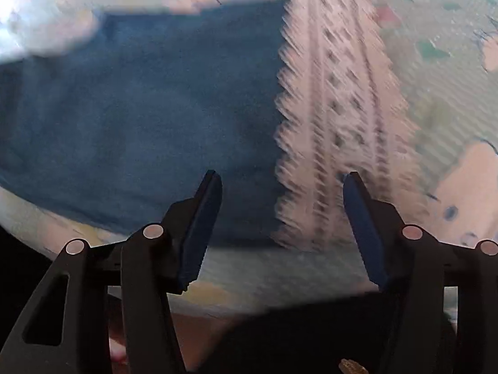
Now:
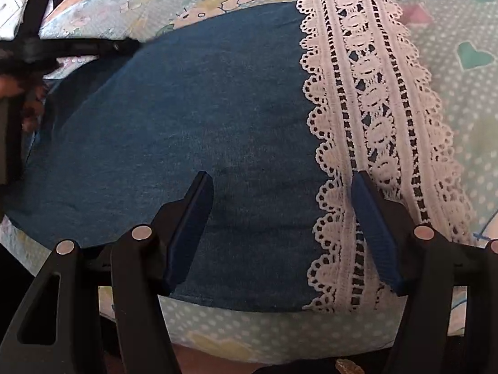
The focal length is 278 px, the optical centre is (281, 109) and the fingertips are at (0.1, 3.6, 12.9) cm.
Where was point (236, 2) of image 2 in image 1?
out of view
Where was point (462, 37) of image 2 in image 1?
[424, 36]
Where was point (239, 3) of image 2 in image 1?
out of view
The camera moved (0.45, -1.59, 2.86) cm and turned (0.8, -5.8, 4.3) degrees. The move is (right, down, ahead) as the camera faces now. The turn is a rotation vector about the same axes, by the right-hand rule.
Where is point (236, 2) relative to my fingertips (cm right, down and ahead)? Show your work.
Match in image 1: out of view, so can't triangulate
Depth by eye: about 28.2 cm
Right of the camera: about -4.9 cm
Down from the camera: about -11.4 cm
From the fingertips = (right, down, depth) - fingertips = (-4.9, -11.4, 28.2) - (0.1, 3.6, 12.9) = (-5.0, -15.0, 15.3) cm
Between the fingers? no
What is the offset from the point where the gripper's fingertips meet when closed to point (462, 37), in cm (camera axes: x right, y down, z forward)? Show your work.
Match in image 1: (424, 36)
Lens distortion: large, but it mostly cancels out here
With the camera's turn undone = (424, 36) rotated by (-0.8, 5.8, -4.3) degrees = (455, 24)
Parallax in y = 24 - 37 = -13 px
Pixels from centre = 24 - 109 = -85 px
Depth = (focal length * move down - pixels from centre * move ahead) / parallax = (278 * (-1.59) - (-85) * 2.86) / (-13) = (-442.02 - (-243.1)) / (-13) = -198.92 / (-13) = 15.3 cm
Right of the camera: about 12.1 cm
Down from the camera: about -4.8 cm
From the fingertips = (right, down, depth) - fingertips = (12.1, -4.8, 15.3) - (0.1, 3.6, 12.9) = (12.0, -8.4, 2.4) cm
Between the fingers? no
